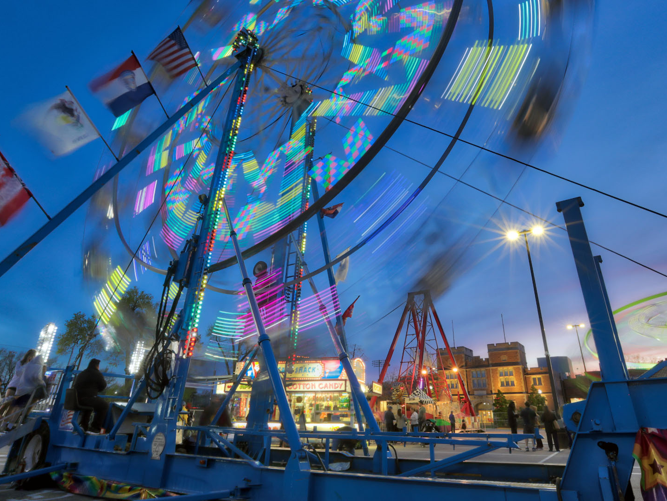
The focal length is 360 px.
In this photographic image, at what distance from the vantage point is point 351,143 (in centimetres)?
803

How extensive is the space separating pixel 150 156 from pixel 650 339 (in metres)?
28.8

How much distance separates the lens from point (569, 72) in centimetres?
488

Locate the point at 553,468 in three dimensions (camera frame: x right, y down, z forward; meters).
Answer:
(2.77, 2.73, 4.23)

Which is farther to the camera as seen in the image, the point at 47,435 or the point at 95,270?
the point at 95,270

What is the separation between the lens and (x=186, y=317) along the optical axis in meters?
6.57

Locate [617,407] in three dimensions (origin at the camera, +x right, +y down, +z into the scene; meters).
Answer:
(2.30, 1.27, 2.68)

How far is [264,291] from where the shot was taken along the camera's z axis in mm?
9361

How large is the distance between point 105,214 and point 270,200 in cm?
468

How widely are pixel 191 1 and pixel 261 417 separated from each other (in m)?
10.8

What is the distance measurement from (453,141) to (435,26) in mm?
1909

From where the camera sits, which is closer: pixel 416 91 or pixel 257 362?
pixel 416 91

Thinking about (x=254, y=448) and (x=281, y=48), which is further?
(x=281, y=48)

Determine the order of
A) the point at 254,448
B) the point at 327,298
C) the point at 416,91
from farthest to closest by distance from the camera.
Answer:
1. the point at 327,298
2. the point at 254,448
3. the point at 416,91

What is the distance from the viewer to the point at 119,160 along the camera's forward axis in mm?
8322

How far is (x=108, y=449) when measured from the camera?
5.83m

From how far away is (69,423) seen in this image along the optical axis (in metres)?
7.31

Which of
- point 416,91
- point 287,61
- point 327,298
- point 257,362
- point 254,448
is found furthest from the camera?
point 257,362

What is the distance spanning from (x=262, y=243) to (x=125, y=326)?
7.16m

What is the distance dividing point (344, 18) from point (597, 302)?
7.87m

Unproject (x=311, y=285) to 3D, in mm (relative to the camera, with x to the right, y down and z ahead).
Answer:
(-434, 787, 8065)

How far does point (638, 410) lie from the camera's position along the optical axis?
2.62m

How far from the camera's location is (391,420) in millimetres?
12463
